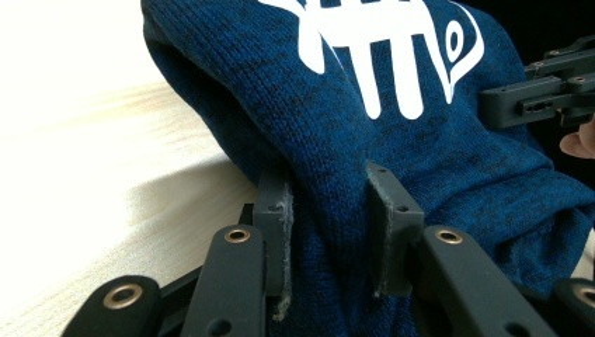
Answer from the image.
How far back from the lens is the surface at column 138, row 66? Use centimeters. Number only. 17.3
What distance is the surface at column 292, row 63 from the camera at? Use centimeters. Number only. 8.3
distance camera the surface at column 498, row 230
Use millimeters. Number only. 123
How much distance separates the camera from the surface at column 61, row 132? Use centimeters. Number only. 13.6
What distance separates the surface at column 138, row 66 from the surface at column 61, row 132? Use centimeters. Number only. 5.8
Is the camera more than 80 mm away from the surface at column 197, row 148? yes
